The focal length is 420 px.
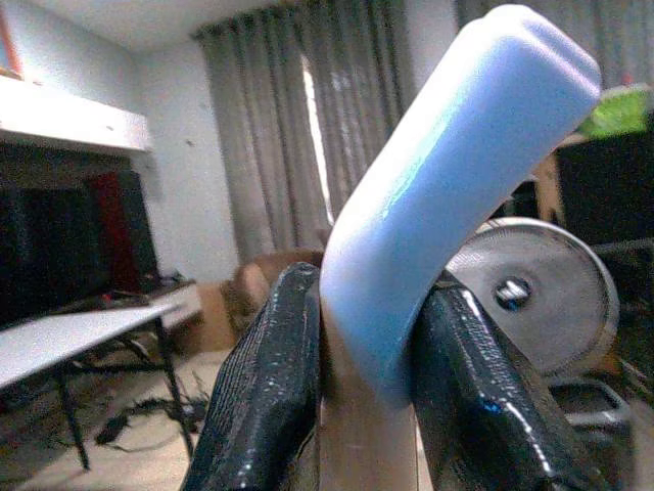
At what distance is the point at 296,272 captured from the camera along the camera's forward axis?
79 millimetres

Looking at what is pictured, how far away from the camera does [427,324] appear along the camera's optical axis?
0.072 meters

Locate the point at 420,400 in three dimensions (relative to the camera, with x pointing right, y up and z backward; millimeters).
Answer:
(17, -29, -75)

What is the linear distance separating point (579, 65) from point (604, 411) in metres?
1.036

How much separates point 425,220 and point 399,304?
0.050 feet

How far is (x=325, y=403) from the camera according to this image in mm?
85

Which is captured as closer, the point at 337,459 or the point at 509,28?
the point at 509,28

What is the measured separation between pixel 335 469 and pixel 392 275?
44mm

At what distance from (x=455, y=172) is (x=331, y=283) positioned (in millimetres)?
29

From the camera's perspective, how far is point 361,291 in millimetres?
75

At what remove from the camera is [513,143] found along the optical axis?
0.069 m

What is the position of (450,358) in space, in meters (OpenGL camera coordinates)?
(0.020, -0.018, -0.065)

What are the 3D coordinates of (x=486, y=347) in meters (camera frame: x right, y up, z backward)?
(0.025, -0.016, -0.064)

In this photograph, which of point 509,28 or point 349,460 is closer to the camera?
point 509,28

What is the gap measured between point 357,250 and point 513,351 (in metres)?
0.030

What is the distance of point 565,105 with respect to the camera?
6.8cm

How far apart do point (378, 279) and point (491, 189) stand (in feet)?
0.081

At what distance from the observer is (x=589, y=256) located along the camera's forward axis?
35.37 inches

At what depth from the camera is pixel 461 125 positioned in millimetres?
69

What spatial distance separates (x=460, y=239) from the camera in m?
0.075
